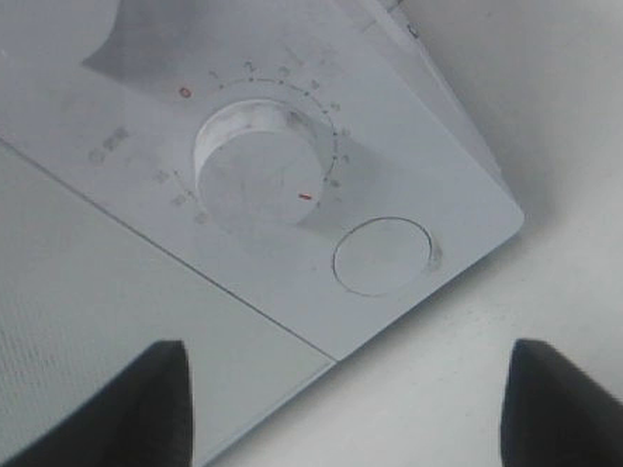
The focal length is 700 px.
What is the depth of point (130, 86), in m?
0.192
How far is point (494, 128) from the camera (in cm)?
32.1
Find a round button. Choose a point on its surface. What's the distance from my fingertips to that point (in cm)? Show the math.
Where the fingertips would meet: pixel (343, 392), depth ≈ 12.0 cm
Round button: pixel (381, 255), depth ≈ 24.3 cm
Ahead = object depth − fingertip depth = 24.3 − 12.0 = 12.3 cm
Right of the fingertips ≈ 1.4 cm
Down from the fingertips ≈ -1.5 cm
Total distance = √(ahead² + right² + down²) = √(12.3² + 1.4² + (-1.5)²) = 12.5 cm
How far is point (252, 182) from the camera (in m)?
0.198
